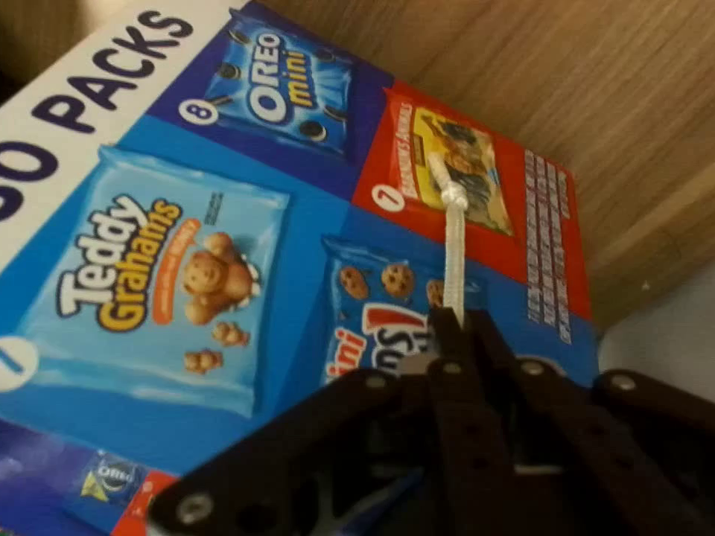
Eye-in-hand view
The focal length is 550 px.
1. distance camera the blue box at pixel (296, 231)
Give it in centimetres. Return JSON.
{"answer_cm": 18.2}
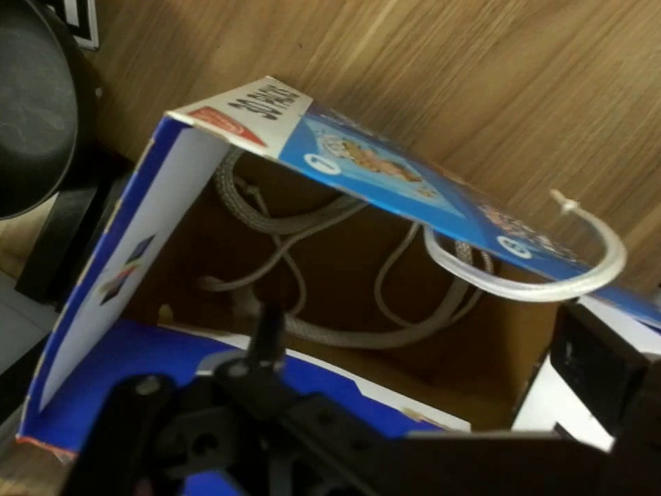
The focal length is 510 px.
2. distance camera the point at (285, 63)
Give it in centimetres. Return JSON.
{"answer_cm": 38.1}
